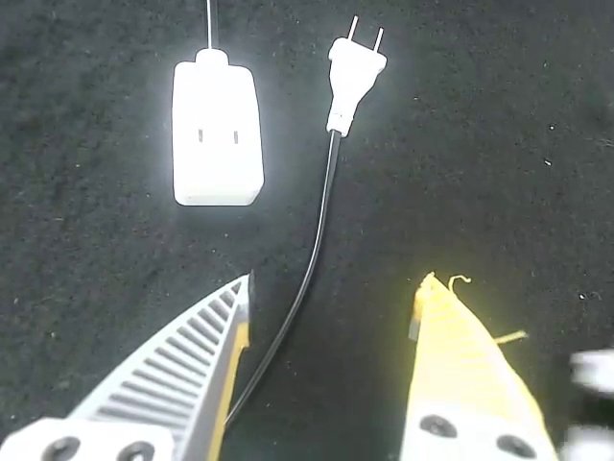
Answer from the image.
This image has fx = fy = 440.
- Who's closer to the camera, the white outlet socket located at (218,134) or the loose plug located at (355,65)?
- The white outlet socket, by the look of it.
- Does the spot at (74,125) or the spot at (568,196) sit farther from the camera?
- The spot at (568,196), by depth.
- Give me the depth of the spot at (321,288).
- Around 6.7 inches.
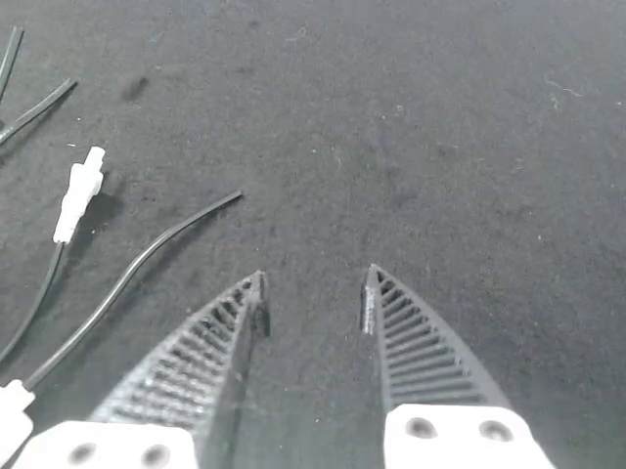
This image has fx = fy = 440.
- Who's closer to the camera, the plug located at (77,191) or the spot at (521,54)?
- The plug located at (77,191), by the look of it.
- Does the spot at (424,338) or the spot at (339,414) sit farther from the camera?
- The spot at (339,414), by depth.
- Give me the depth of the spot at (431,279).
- Around 8.3 inches.
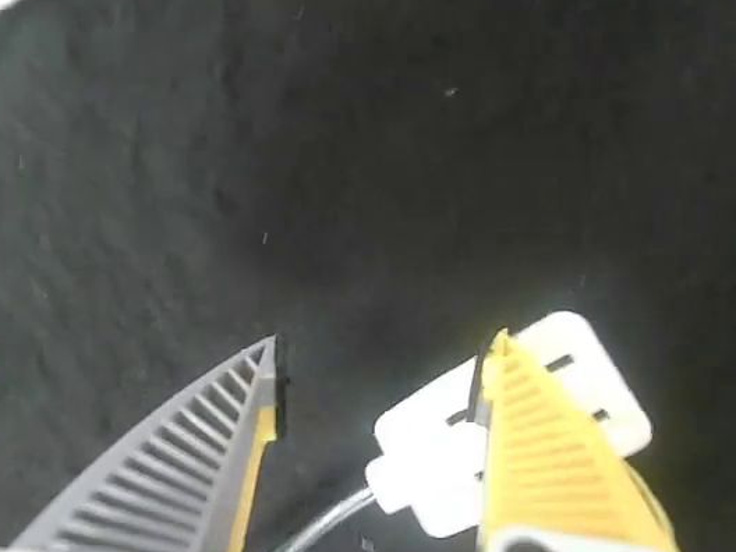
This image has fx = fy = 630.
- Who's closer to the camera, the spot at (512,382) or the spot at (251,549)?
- The spot at (512,382), by the look of it.
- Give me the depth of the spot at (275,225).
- Around 5.7 inches.
